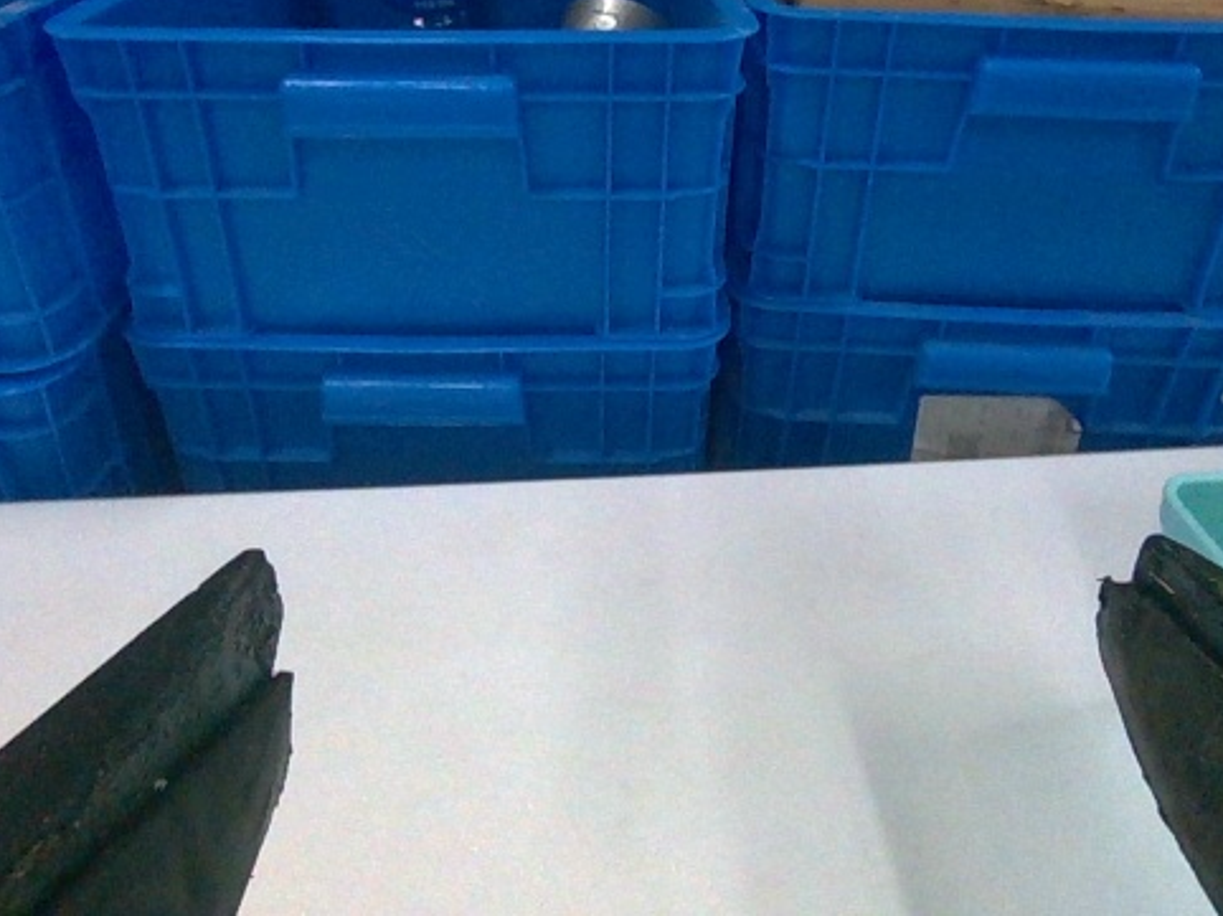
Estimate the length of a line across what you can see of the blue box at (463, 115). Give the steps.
Physical size ≈ 28.8 cm
Opposite edges: (92, 115), (729, 115)
Size in pixels = 729 - 92 = 637 px
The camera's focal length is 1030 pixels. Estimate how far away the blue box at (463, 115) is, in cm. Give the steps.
Depth = focal length × physical size / size in pixels = 1030 × 28.8 / 637 = 46.6 cm
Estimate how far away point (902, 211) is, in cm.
53.7
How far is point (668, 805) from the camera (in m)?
0.359
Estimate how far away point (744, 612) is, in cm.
44.0
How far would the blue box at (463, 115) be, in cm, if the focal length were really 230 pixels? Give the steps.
Depth = focal length × physical size / size in pixels = 230 × 28.8 / 637 = 10.4 cm
